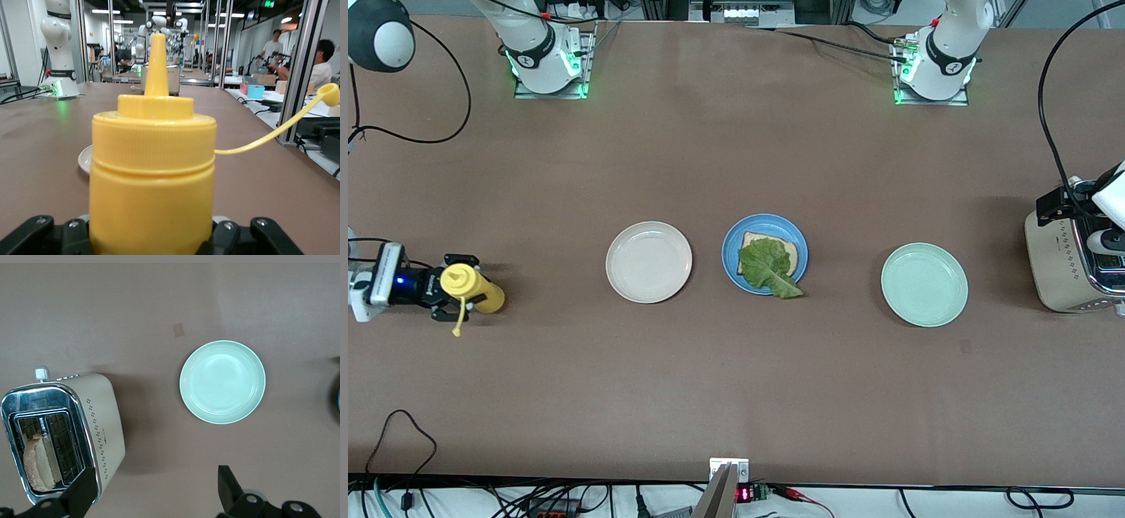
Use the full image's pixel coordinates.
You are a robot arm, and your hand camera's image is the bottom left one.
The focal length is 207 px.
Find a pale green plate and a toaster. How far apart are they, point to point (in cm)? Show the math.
Pale green plate: pixel (222, 381), depth: about 49.8 cm
Toaster: pixel (100, 427), depth: about 40.7 cm
Difference in the image plane: about 28.0 cm
Depth difference = 49.8 - 40.7 = 9.1 cm
Straight-line distance = sqrt(difference in the image plane^2 + depth difference^2) = sqrt(28.0^2 + 9.1^2) = 29.4 cm
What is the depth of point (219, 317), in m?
0.48
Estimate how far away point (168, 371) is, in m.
0.51
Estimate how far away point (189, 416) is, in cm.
52.9
